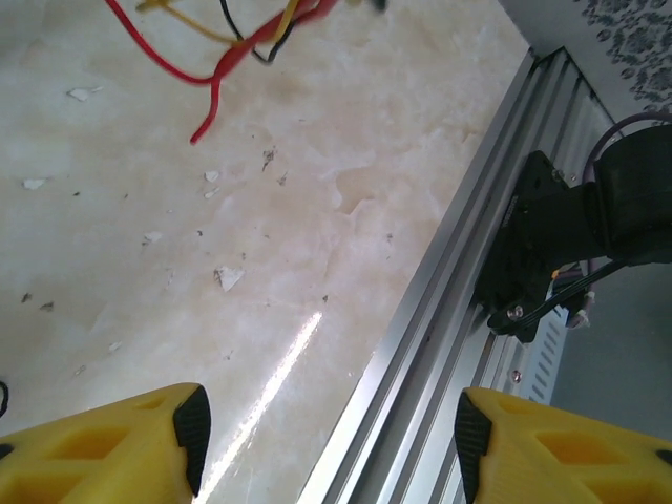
Which lies at a shorter distance from the camera: the aluminium rail @ <452, 315> or the spot at pixel <56, 105>?
Answer:
The spot at pixel <56, 105>, by the look of it.
How far away does the spot at pixel <536, 369> sit from the point where this was shot? [centimetres]
Answer:
34.5 cm, roughly.
Is the spot at pixel <366, 484> at a shallower depth than the spot at pixel <563, 356>?
Answer:
Yes
Depth-wise, the spot at pixel <205, 323> or the spot at pixel <176, 415>: which comes first?
Answer:
The spot at pixel <176, 415> is nearer.
How far back from the lens is the spot at pixel <644, 316>? [centimetres]
Answer:
Around 48.0 cm.
In three-dimensional space, how far apart are the spot at pixel <176, 415> and the aluminium rail @ <452, 315>? [centimetres]
Answer:
Looks like 25.8 cm.
Determine the distance from the spot at pixel <366, 484> to the spot at pixel <536, 369>. [centimetres]
Answer:
Around 19.0 cm.
Can you estimate how far the spot at pixel <56, 105> is from the spot at pixel <563, 356>? [centimetres]
Answer:
I'd say 42.3 cm.
